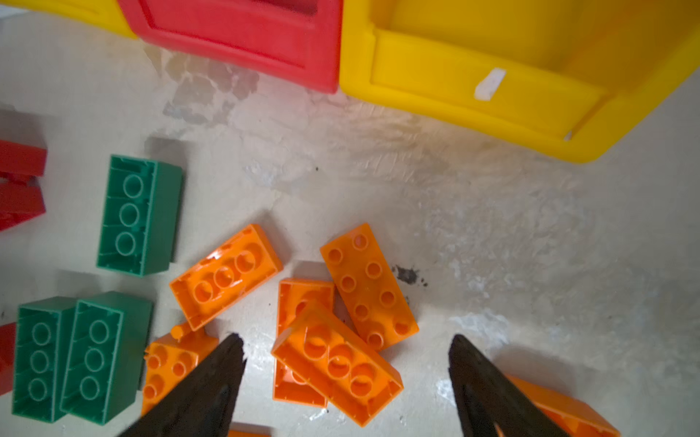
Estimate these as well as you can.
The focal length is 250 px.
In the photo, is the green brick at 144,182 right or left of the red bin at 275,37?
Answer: Left
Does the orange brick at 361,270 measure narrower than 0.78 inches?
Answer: No
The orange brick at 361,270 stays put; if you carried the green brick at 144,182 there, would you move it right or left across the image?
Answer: Right
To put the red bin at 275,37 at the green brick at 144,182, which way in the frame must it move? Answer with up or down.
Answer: Down
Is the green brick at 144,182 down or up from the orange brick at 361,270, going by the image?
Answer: Up
